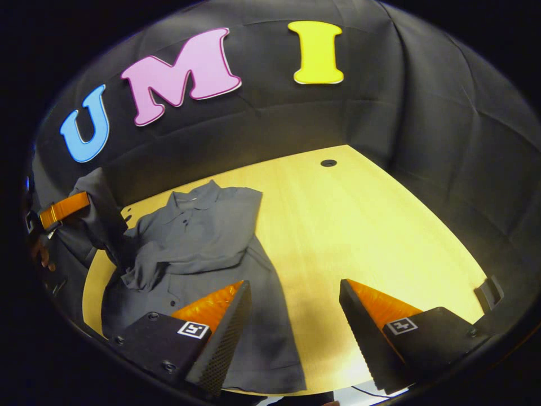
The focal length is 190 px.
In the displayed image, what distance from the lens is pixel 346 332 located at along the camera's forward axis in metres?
0.164

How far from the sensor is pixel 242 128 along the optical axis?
519 mm

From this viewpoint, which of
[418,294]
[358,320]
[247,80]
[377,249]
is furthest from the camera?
[247,80]

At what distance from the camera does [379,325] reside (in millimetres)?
60

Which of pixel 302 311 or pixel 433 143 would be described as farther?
pixel 433 143

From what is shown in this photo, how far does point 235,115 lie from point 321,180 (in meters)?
0.336

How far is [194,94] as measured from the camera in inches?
15.22

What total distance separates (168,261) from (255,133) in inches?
18.74

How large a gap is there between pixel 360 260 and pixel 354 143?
54.0cm

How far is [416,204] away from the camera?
1.000 ft

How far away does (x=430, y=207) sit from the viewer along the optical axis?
0.455 metres

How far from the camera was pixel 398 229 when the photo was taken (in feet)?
0.906

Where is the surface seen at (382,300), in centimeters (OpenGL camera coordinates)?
(7.3, -7.4, -8.6)

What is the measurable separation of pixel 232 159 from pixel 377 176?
0.478 meters

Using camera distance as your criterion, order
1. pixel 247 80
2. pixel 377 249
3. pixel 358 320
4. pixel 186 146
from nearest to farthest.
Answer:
pixel 358 320 < pixel 377 249 < pixel 247 80 < pixel 186 146

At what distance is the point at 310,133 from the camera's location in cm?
57.0

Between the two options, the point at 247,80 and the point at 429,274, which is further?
the point at 247,80

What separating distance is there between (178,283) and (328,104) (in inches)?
26.38

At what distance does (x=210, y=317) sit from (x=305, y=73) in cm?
59.7

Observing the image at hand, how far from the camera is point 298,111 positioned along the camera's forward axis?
493 mm

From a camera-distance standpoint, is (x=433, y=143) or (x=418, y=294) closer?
(x=418, y=294)

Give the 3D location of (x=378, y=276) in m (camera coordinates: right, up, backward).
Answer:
(0.164, -0.129, -0.219)

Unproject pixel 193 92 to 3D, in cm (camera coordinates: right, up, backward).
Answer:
(-22.5, 34.7, -38.1)
